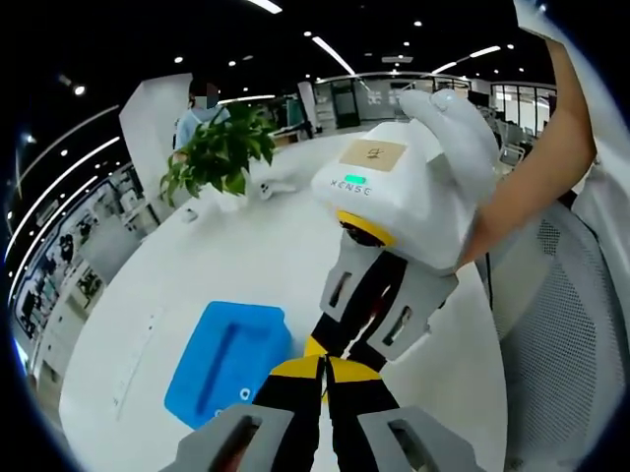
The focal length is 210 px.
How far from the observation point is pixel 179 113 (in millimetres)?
1868

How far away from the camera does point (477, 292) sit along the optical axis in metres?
0.236

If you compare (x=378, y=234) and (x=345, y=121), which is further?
(x=345, y=121)

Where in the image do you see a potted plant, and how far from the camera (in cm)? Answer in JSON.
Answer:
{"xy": [216, 153], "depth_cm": 41.4}

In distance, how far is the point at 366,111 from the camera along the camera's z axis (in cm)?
420.2

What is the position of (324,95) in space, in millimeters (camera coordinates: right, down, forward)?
(-59, -3883, 4027)

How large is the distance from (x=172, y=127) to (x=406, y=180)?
329.3 centimetres

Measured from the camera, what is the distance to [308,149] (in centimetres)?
111.0

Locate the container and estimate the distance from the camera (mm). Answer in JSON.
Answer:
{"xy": [232, 359], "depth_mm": 236}

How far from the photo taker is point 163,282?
41.0cm

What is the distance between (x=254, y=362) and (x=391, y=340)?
0.638 feet

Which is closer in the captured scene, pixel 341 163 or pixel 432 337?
pixel 341 163

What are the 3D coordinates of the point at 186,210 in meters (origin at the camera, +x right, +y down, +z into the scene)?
(-0.548, -0.170, 0.669)

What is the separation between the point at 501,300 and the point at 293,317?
11.84 inches

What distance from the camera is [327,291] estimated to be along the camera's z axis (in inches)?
5.82

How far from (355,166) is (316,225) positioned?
37.5 centimetres

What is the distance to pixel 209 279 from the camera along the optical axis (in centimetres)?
37.9

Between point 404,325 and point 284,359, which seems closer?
point 404,325

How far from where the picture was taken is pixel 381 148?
0.229 feet
